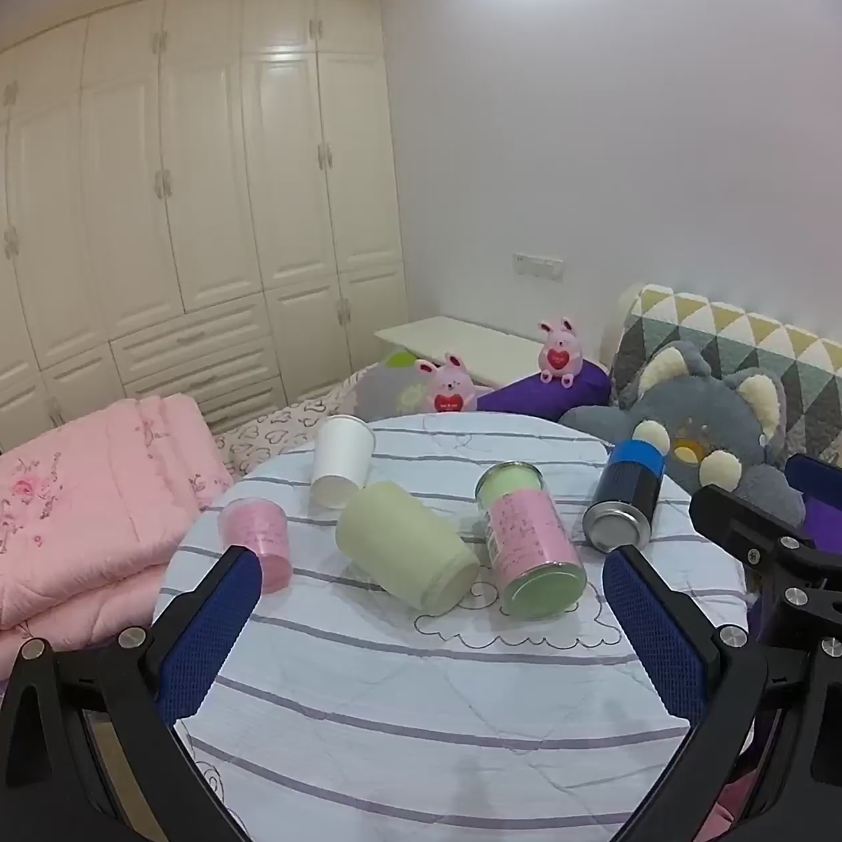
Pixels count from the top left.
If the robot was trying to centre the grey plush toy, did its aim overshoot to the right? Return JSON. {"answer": "no"}
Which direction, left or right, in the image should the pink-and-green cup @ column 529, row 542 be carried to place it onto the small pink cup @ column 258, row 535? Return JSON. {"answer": "left"}
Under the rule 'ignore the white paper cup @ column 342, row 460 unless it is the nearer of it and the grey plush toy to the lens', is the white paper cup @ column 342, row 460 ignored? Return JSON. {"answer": "no"}
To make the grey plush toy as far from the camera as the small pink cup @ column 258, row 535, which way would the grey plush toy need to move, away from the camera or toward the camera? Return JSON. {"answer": "toward the camera"}
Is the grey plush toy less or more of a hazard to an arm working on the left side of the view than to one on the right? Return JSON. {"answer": "less"}
